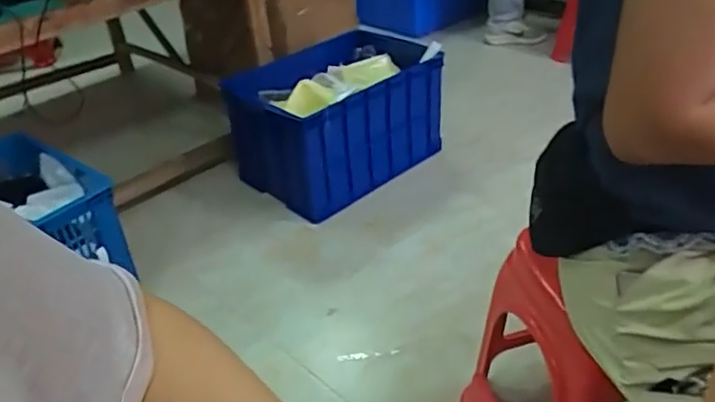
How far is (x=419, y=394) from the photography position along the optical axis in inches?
53.17

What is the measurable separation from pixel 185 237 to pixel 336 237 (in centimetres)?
49.9

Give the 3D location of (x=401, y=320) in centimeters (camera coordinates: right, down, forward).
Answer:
(11.0, 30.1, 154.1)

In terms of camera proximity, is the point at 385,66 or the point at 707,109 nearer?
the point at 707,109

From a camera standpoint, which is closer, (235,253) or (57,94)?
(235,253)

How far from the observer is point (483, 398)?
1.259 m

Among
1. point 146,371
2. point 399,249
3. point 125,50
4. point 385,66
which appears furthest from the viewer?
point 125,50

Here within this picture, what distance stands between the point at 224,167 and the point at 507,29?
56.44 inches

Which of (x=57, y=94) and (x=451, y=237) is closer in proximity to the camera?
(x=451, y=237)

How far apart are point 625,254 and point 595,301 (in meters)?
0.077

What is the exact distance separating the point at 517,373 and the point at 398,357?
0.888ft

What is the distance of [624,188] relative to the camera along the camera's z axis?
653 millimetres

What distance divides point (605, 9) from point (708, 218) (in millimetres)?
257

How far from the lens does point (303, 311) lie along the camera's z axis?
61.49 inches

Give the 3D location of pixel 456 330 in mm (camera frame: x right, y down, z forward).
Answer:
(237, 309, 1467)

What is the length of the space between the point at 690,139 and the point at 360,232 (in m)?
1.249

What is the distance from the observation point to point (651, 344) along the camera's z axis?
2.230 ft

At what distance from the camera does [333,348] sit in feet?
4.830

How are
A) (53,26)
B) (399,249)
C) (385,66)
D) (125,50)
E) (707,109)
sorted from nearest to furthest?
(707,109) → (53,26) → (399,249) → (385,66) → (125,50)

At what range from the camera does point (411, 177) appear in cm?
188.4

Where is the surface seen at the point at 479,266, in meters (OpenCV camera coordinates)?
(0.325, 0.175, 1.646)

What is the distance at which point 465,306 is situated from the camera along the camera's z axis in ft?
5.105

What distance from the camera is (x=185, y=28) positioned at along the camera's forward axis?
85.04 inches
